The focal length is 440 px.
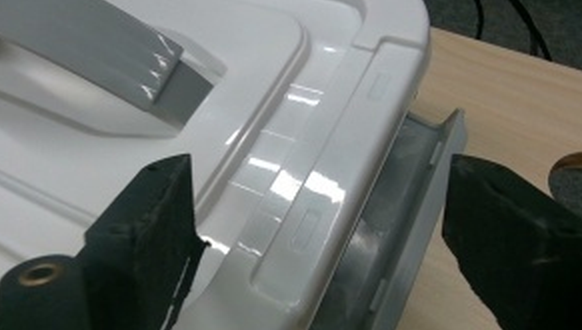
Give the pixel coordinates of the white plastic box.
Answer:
(161, 117)

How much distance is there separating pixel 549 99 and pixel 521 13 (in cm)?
108.1

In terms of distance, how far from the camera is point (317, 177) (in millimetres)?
128

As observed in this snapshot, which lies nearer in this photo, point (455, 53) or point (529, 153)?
point (529, 153)

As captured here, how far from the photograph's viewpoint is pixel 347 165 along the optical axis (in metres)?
0.129

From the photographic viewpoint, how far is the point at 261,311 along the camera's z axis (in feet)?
0.356

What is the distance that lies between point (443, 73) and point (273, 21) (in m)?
0.164

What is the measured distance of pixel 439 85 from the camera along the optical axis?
0.298 m

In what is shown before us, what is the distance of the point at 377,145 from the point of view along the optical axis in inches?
5.19

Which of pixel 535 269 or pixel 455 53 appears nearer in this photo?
pixel 535 269

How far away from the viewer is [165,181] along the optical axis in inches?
3.17

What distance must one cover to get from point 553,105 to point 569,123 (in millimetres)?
16

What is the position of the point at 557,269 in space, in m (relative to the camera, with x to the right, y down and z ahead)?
(0.040, 0.016, 0.067)

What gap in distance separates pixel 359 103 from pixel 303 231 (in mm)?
48

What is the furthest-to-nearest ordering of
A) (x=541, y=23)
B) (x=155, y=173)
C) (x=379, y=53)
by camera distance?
(x=541, y=23)
(x=379, y=53)
(x=155, y=173)

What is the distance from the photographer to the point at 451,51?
313 mm

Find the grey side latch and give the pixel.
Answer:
(401,225)

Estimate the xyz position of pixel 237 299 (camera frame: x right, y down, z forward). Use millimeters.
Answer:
(-13, 33, 108)

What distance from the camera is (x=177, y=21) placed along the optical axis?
19.9 cm
